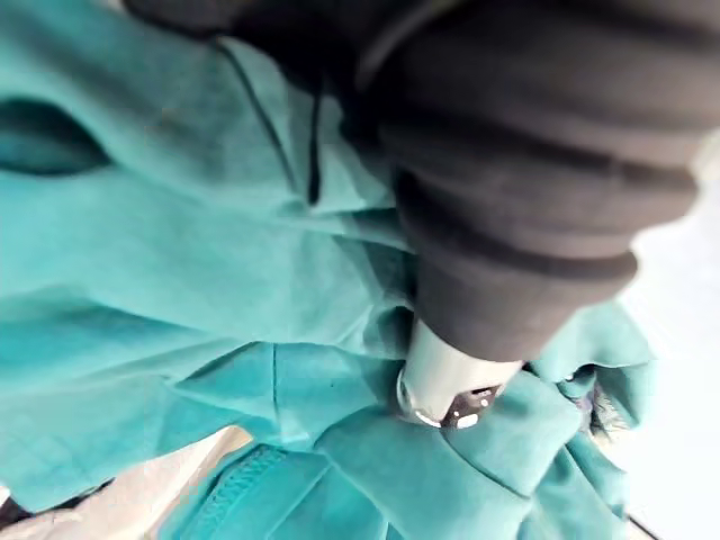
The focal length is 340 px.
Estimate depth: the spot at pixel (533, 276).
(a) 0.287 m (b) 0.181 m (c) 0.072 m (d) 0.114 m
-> c
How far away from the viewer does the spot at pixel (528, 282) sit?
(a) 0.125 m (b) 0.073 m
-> b
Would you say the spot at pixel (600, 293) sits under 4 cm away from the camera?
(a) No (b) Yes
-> a
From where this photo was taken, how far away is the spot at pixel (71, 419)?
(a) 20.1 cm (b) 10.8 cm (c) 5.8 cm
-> b
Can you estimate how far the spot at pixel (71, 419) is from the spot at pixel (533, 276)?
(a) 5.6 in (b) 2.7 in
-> a
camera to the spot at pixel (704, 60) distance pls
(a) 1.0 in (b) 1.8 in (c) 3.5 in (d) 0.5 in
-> c
